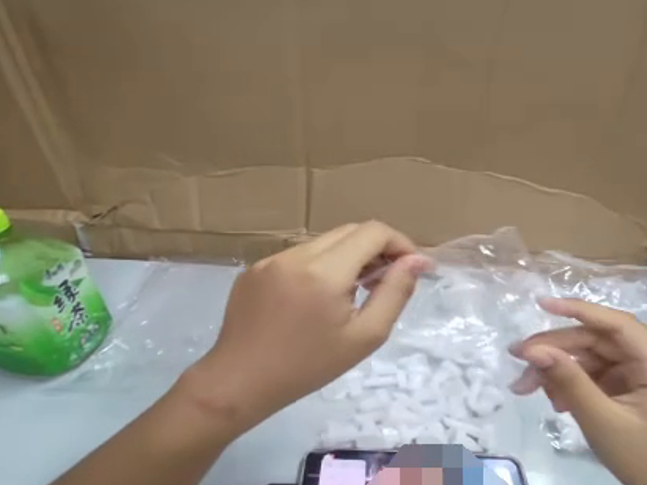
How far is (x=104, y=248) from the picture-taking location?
2.143 feet

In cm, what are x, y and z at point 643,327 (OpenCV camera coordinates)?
(15.5, 5.4, 23.4)

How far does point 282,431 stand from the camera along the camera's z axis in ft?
1.298

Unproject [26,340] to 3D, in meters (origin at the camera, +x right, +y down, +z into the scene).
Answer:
(-0.241, 0.105, 0.423)

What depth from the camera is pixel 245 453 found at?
383 millimetres

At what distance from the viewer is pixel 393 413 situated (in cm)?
38.7

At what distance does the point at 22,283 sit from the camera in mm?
398

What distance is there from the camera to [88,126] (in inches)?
21.98

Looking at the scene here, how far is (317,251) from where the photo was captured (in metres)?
0.214

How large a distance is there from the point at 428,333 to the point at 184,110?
0.392 metres

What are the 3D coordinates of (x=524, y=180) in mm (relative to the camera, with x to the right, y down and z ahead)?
(212, -86, 509)

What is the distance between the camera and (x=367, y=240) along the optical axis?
8.60 inches

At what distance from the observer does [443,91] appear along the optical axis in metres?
0.463

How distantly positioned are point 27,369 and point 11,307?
4.01 inches

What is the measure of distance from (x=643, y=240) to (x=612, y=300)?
131mm
